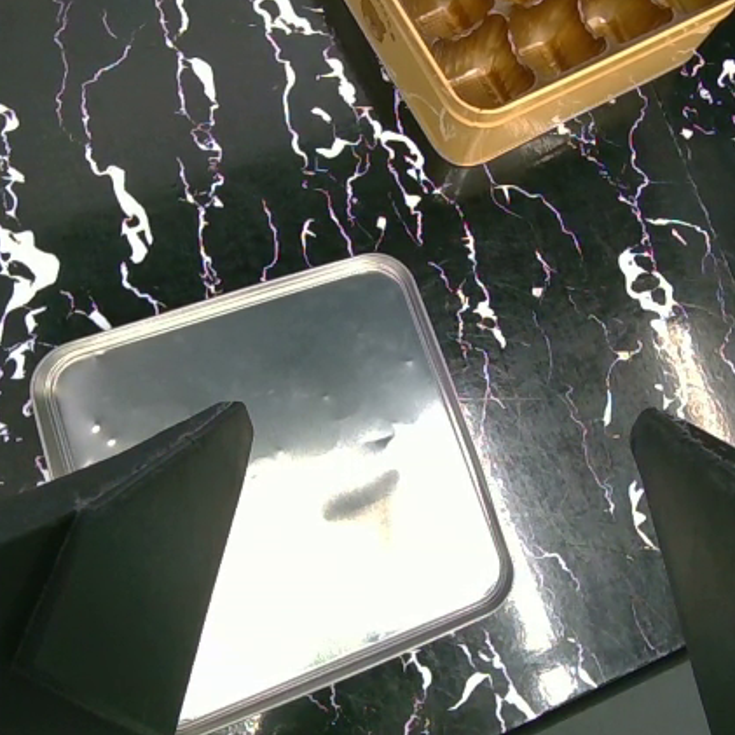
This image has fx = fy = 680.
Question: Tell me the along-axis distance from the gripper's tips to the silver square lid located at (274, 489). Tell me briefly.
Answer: The silver square lid located at (274, 489): 7.2 cm.

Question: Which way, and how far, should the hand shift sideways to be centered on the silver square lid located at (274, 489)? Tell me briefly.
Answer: Best guess: 8.3 cm to the left.

